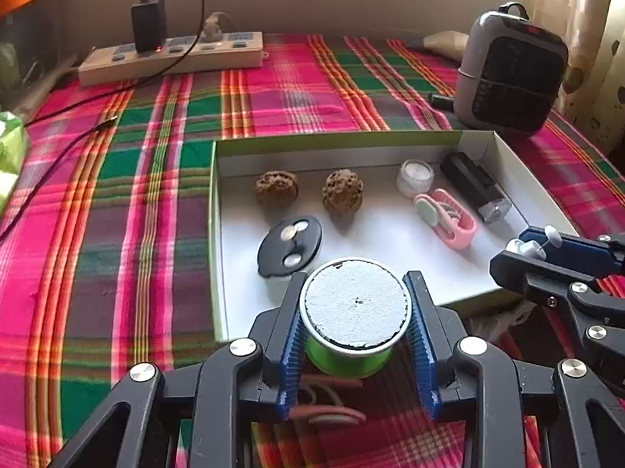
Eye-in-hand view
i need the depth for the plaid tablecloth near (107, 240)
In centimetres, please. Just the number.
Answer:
18.5
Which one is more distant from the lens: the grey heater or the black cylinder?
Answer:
grey heater
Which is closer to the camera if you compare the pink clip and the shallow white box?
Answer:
pink clip
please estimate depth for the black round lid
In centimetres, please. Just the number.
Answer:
18.5
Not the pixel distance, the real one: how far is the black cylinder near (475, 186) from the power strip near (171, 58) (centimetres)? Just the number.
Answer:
36.5
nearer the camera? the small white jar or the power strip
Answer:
small white jar
